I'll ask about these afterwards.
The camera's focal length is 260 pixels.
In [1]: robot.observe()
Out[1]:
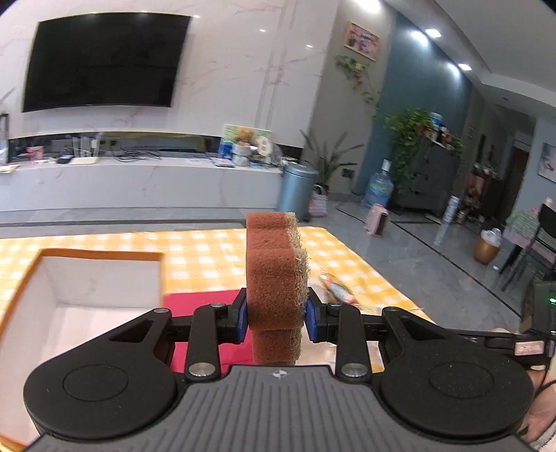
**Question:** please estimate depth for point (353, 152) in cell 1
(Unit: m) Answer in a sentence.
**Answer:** The camera depth at point (353, 152) in cell 1 is 2.46 meters.

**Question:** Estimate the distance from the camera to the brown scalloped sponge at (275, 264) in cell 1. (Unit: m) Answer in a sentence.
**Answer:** The brown scalloped sponge at (275, 264) in cell 1 is at a depth of 0.12 meters.

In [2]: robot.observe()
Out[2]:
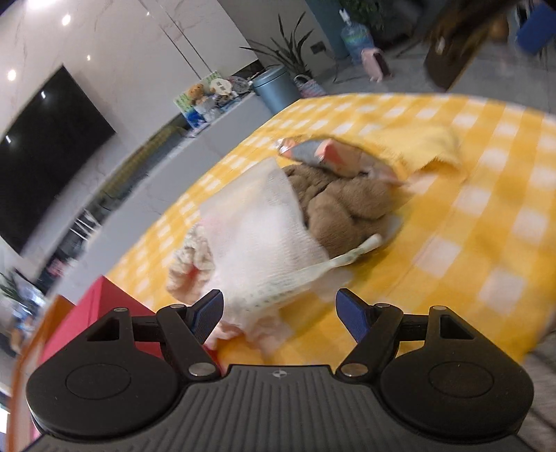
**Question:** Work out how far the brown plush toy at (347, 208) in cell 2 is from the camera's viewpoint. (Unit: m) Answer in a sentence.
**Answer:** The depth of the brown plush toy at (347, 208) in cell 2 is 0.18 meters.

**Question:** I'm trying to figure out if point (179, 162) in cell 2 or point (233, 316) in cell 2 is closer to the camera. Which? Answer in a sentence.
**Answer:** The nearer to the camera, of point (179, 162) in cell 2 and point (233, 316) in cell 2, is point (233, 316) in cell 2.

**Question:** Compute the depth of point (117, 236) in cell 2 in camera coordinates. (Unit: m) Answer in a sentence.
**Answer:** Measured from the camera, point (117, 236) in cell 2 is 1.44 meters away.

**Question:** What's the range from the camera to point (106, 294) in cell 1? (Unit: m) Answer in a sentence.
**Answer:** From where the picture was taken, point (106, 294) in cell 1 is about 0.34 meters away.

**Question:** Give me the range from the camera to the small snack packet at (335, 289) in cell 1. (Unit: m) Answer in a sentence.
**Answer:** Along the camera's viewing axis, the small snack packet at (335, 289) in cell 1 is 0.45 meters out.

